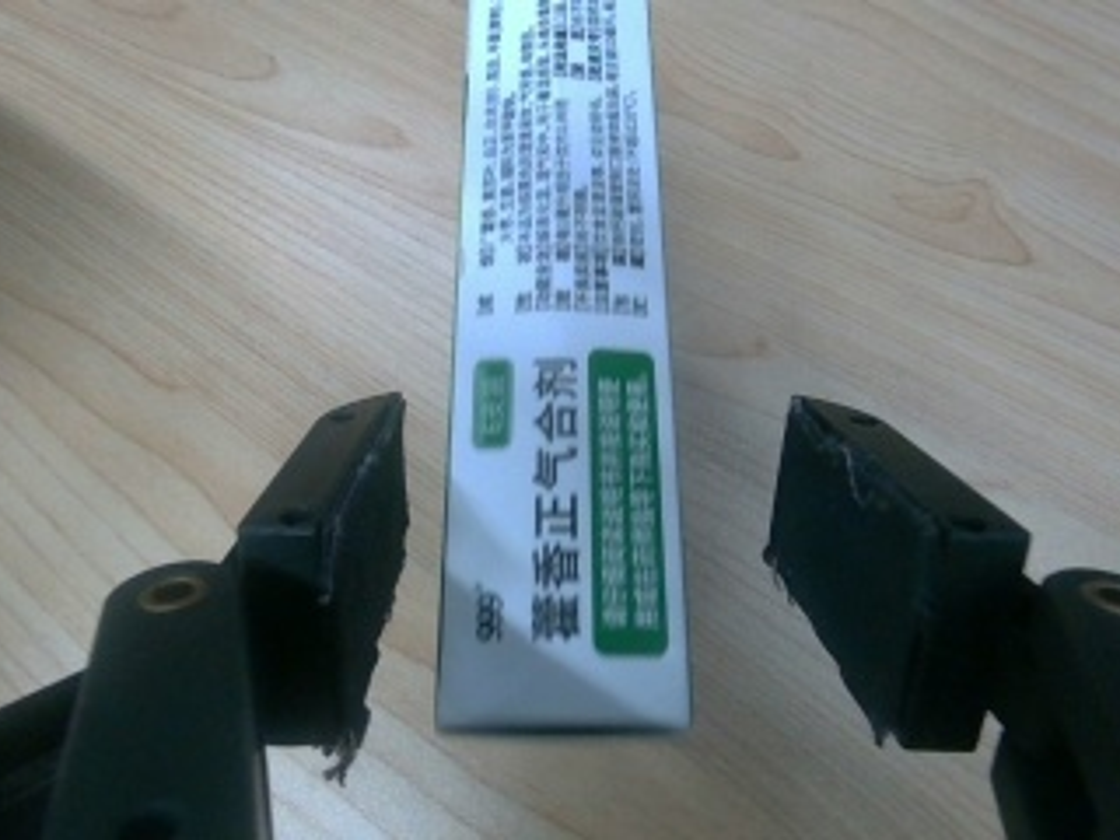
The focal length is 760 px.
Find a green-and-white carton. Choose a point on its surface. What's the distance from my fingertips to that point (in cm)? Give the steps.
Where the fingertips would meet: pixel (576, 478), depth: about 11.2 cm
Green-and-white carton: pixel (561, 600), depth: about 8.4 cm
Ahead = object depth - fingertip depth = 8.4 - 11.2 = -2.8 cm
Right of the fingertips: about -0.4 cm
Down from the fingertips: about 1.2 cm
Distance = sqrt(ahead^2 + right^2 + down^2) = sqrt((-2.8)^2 + (-0.4)^2 + 1.2^2) = 3.1 cm
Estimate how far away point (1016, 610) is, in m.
0.07
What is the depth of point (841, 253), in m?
0.20
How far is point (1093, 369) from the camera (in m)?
0.19
